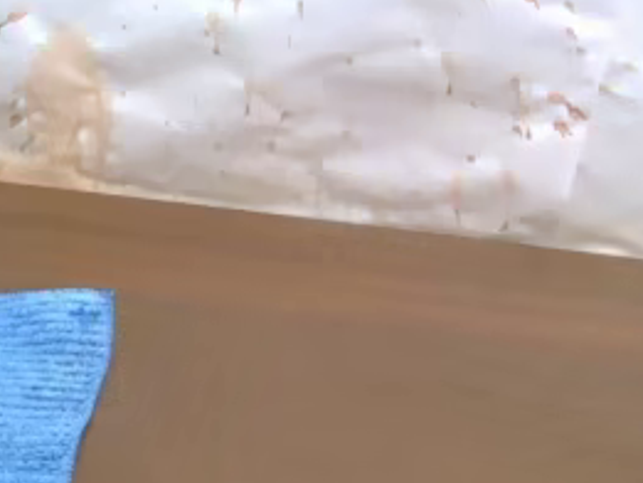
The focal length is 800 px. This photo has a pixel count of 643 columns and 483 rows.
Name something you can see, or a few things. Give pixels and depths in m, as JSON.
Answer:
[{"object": "stained white wall", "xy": [284, 25], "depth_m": 0.585}]

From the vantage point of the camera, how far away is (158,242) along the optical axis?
0.562m

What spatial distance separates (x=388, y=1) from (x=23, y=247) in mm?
305

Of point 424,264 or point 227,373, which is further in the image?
point 424,264

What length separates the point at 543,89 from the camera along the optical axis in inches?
24.18

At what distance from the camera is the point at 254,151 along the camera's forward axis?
619 mm

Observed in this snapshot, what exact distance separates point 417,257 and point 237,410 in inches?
9.64

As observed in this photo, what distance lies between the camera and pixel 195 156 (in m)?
0.618

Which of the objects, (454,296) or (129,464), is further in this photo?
(454,296)

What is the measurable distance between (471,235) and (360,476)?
0.322m

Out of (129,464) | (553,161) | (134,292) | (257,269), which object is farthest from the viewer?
(553,161)

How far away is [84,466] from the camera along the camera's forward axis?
35.0cm

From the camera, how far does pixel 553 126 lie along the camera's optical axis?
24.65 inches

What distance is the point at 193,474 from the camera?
357 mm

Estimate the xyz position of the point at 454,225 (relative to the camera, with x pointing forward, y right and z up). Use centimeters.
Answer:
(65.2, 10.5, 1.2)

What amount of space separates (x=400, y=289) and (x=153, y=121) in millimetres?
225

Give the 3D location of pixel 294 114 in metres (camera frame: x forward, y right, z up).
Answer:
(0.609, -0.022, 0.094)

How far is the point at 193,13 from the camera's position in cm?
58.0
